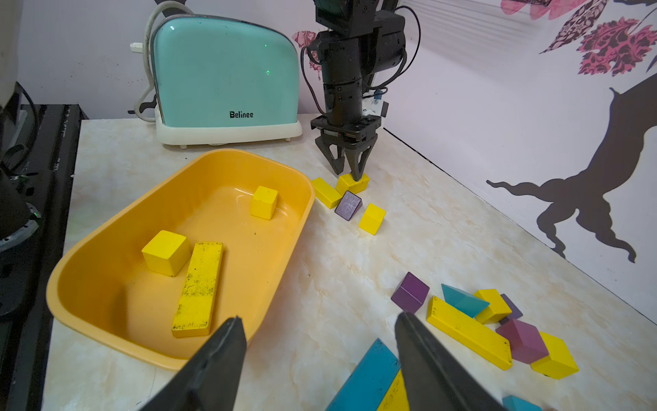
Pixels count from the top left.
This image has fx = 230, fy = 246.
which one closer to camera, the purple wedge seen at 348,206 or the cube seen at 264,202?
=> cube
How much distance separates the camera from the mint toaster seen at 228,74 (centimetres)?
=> 38.7
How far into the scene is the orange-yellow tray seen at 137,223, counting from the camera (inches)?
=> 9.2
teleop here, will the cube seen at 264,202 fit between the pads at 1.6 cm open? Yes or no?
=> no
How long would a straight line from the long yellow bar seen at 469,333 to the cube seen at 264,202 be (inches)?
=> 11.4
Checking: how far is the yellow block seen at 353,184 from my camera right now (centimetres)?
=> 40.6
